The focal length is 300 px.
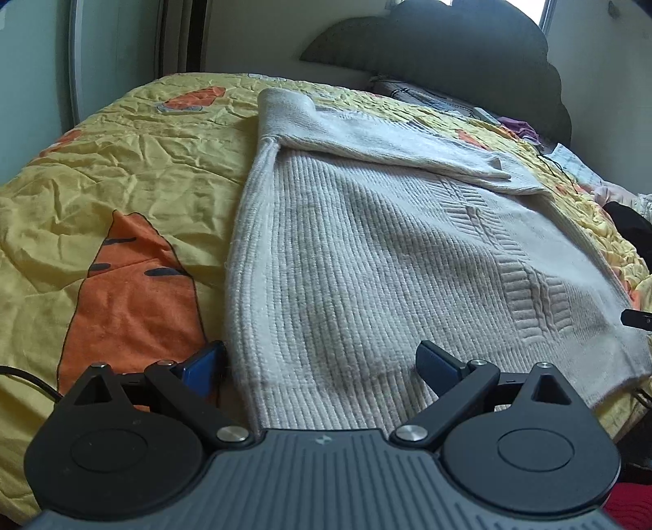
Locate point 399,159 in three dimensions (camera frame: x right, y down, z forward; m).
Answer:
(0.092, -0.133, 0.338)

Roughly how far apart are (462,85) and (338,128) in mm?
1622

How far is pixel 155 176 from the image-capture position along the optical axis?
247 millimetres

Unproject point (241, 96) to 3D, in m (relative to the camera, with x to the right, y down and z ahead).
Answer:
(-0.154, -0.329, 0.496)

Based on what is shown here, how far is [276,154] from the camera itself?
274 mm

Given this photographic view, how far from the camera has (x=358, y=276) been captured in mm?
192

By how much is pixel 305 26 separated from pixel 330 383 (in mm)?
1631

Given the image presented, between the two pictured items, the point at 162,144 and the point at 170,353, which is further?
the point at 162,144

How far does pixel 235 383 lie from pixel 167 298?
69 millimetres

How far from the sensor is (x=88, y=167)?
0.24 meters

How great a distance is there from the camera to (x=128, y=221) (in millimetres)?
190

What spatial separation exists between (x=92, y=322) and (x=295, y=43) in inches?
62.77

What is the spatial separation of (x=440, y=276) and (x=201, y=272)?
16.2cm

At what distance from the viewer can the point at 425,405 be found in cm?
13.9

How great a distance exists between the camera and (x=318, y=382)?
0.463ft

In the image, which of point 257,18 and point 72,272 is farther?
point 257,18

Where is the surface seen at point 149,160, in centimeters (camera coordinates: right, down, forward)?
(-18.2, -11.7, 26.8)

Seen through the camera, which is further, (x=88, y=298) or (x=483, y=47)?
(x=483, y=47)

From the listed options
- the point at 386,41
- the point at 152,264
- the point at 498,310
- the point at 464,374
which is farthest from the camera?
the point at 386,41

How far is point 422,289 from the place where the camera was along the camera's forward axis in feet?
0.65

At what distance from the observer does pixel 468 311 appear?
0.628ft

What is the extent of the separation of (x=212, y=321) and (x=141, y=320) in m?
0.04

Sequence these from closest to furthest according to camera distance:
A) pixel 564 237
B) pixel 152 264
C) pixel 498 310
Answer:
pixel 152 264 → pixel 498 310 → pixel 564 237
